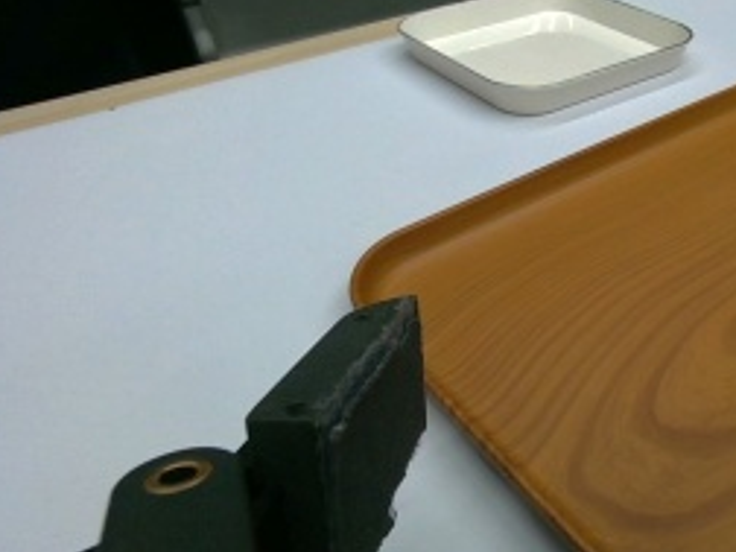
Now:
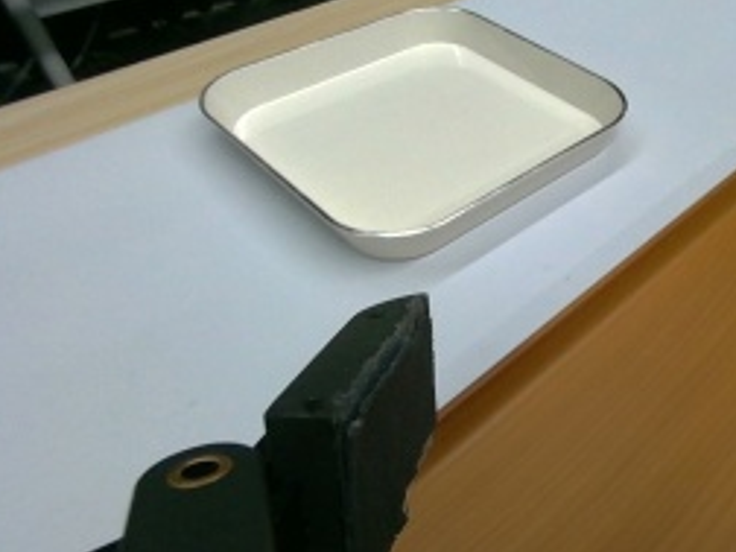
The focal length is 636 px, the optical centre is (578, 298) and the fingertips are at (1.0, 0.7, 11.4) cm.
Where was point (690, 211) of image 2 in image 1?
[732, 88]
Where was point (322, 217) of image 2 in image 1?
[483, 82]
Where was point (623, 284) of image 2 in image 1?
[680, 124]
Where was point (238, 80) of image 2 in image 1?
[421, 20]
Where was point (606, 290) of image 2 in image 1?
[667, 123]
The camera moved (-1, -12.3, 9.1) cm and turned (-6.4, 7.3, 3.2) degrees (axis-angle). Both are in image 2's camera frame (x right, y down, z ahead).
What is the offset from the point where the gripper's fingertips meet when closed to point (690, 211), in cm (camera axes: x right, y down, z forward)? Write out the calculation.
Match in image 1: (732, 88)
Lens distortion: small
With the camera's turn undone = (732, 88) rotated by (6.4, -7.3, -3.2) degrees = (639, 5)
Parallax in y = 5 - 211 = -206 px
Pixels from centre = 5 - 298 = -293 px
Depth = (focal length * move down - pixels from centre * move ahead) / parallax = (636 * (-12.3) - (-293) * 9.1) / (-206) = (-7822.8 - (-2666.3)) / (-206) = -5156.5 / (-206) = 25.0 cm
Right of the camera = (x - centre x) * depth / focal length = (690 - 578) * 25.0 / 636 = 4.4 cm
Down from the camera = (y - centre y) * depth / focal length = (211 - 298) * 25.0 / 636 = -3.4 cm
From the fingertips = (right, down, depth) - fingertips = (4.4, -3.4, 25.0) - (1.0, 0.7, 11.4) = (3.4, -4.1, 13.6) cm
Between the fingers? no
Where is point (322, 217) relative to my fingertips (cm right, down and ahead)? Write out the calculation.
Match in image 1: (483, 82)
Lens distortion: small
With the camera's turn undone = (483, 82) rotated by (6.4, -7.3, -3.2) degrees = (376, 0)
Parallax in y = 0 - 217 = -217 px
Pixels from centre = 0 - 298 = -298 px
Depth = (focal length * move down - pixels from centre * move ahead) / parallax = (636 * (-12.3) - (-298) * 9.1) / (-217) = (-7822.8 - (-2711.8)) / (-217) = -5111 / (-217) = 23.6 cm
Right of the camera = (x - centre x) * depth / focal length = (322 - 578) * 23.6 / 636 = -9.5 cm
Down from the camera = (y - centre y) * depth / focal length = (217 - 298) * 23.6 / 636 = -3.0 cm
From the fingertips = (right, down, depth) - fingertips = (-9.5, -3.0, 23.6) - (1.0, 0.7, 11.4) = (-10.5, -3.7, 12.2) cm
Between the fingers? no
